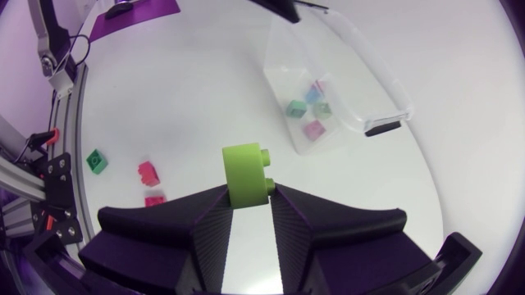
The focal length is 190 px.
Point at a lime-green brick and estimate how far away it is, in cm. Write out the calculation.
Pixel: (245, 174)
Edge pixels: (244, 144), (254, 206)
Apparent size = √((254 - 244)² + (206 - 144)²) = 63 px
Actual size ≈ 3.3 cm
Distance = focal length × actual size / apparent size = 190 × 3.3 / 63 = 10.0 cm
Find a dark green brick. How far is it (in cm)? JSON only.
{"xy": [98, 161], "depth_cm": 23.9}
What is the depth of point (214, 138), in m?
0.326
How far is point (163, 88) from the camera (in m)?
0.349
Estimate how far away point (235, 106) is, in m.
0.363
